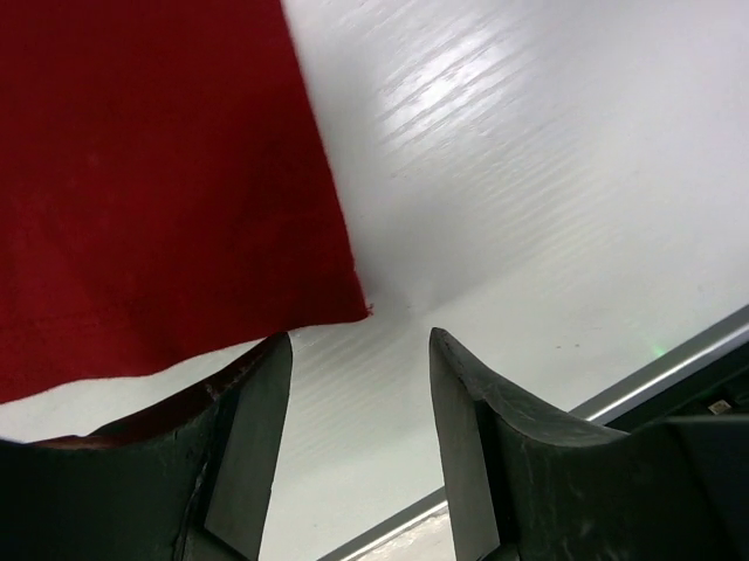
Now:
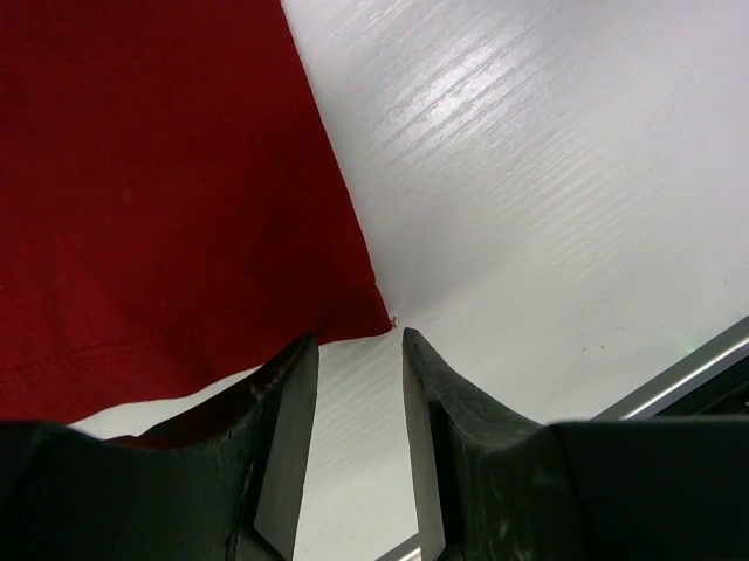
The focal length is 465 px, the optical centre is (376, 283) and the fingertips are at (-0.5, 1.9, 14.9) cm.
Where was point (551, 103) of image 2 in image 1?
[546, 94]
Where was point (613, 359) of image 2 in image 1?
[586, 358]
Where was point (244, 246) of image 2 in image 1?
[219, 222]
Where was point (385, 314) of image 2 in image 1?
[362, 301]
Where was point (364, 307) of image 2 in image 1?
[340, 293]
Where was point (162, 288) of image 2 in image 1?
[128, 260]
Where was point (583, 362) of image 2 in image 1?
[557, 360]
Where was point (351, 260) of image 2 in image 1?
[330, 243]
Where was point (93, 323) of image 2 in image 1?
[52, 293]
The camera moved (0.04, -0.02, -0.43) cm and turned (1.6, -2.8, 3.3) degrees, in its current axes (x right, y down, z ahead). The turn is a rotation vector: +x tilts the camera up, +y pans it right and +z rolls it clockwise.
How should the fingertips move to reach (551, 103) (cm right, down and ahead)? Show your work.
Match in image 1: (546, 94)
Lens distortion: small
Corrected for the turn = (546, 94) rotated by (-1.6, 2.8, -3.3) degrees = (559, 95)
Disparity in x = 559 - 551 = 8 px, too small to triangulate
Estimated depth ≈ 13.5 cm
Right of the camera = (x - centre x) × depth / focal length = (551 - 376) × 13.5 / 465 = 5.1 cm
Down from the camera = (y - centre y) × depth / focal length = (103 - 283) × 13.5 / 465 = -5.2 cm
Offset = (right, down, depth) - fingertips = (5.1, -5.2, 13.5) - (-0.5, 1.9, 14.9) = (5.6, -7.1, -1.4) cm
Would closing now pinch that exact spot? no
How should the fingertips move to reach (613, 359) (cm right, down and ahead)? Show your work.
Match in image 1: (586, 358)
Lens distortion: small
Corrected for the turn = (586, 358) rotated by (-1.6, 2.8, -3.3) degrees = (620, 360)
Disparity in x = 620 - 613 = 7 px, too small to triangulate
Estimated depth ≈ 18.7 cm
Right of the camera = (x - centre x) × depth / focal length = (613 - 376) × 18.7 / 465 = 9.5 cm
Down from the camera = (y - centre y) × depth / focal length = (359 - 283) × 18.7 / 465 = 3.1 cm
Offset = (right, down, depth) - fingertips = (9.5, 3.1, 18.7) - (-0.5, 1.9, 14.9) = (10.0, 1.2, 3.8) cm
Would closing now pinch that exact spot? no
